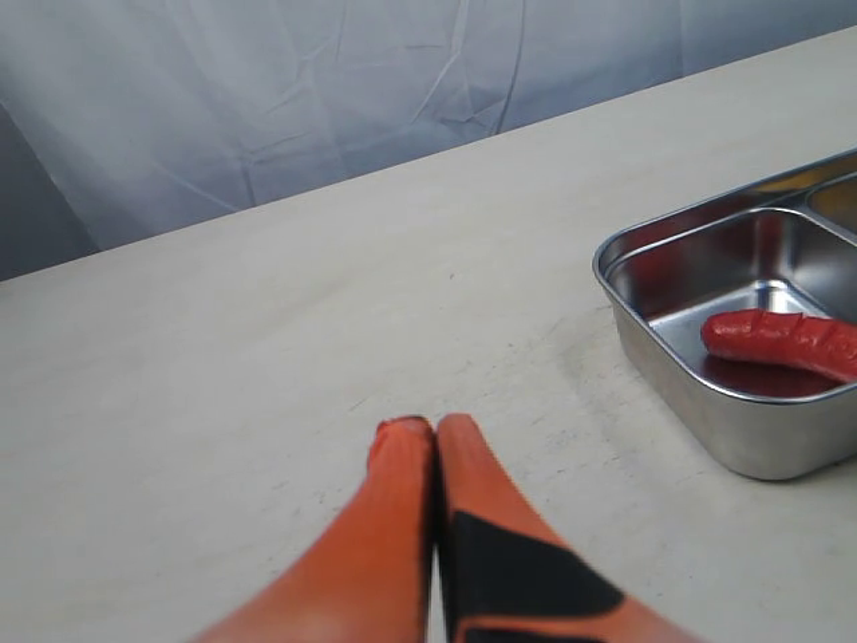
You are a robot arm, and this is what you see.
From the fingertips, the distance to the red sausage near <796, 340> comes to 27.8 centimeters.
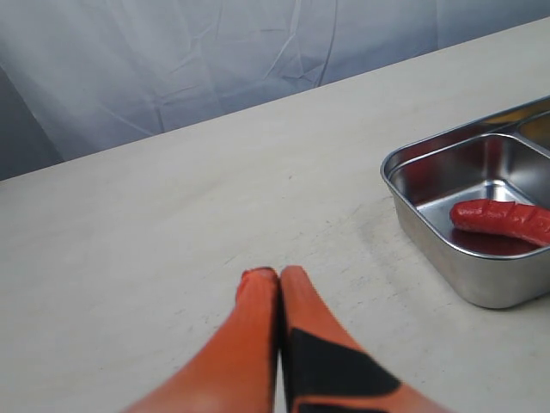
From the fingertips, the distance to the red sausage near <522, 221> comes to 27.8 centimeters.
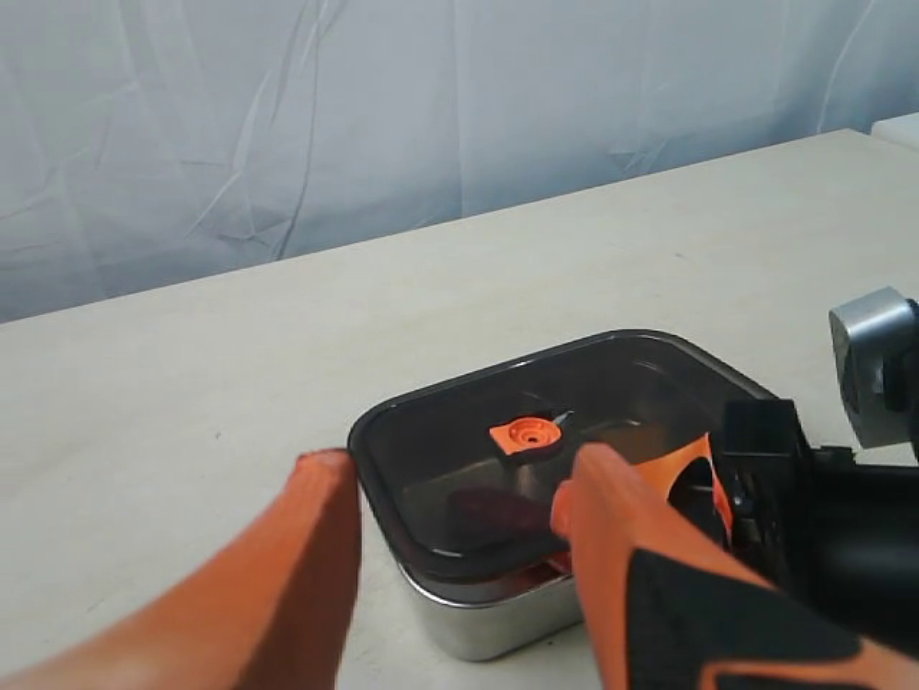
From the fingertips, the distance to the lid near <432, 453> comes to 31.1 centimeters.
